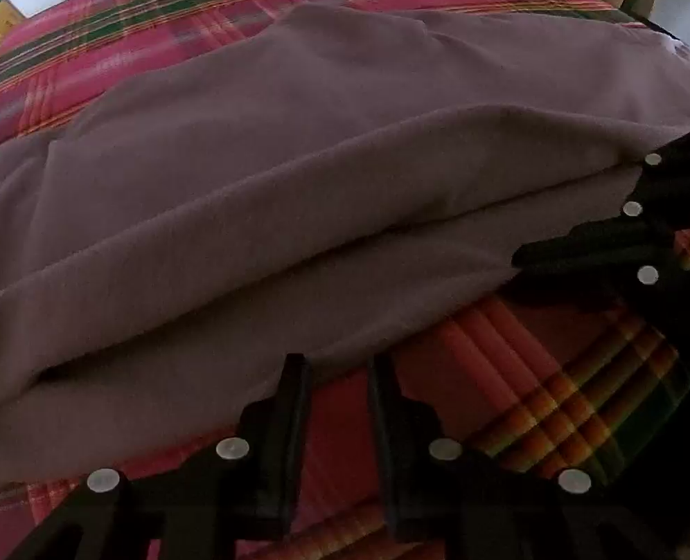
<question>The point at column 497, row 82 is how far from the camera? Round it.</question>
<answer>I'd say 22cm.</answer>
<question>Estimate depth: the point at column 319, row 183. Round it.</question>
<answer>Somewhere near 13cm.</answer>
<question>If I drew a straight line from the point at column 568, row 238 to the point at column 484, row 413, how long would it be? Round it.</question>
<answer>That's roughly 7cm.</answer>
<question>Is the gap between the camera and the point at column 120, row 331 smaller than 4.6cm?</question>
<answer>no</answer>
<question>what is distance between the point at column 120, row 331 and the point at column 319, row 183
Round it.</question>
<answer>About 8cm, straight-line.</answer>
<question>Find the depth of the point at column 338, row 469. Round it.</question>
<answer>It's roughly 12cm from the lens.</answer>
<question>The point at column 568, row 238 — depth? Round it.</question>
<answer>Approximately 13cm.</answer>
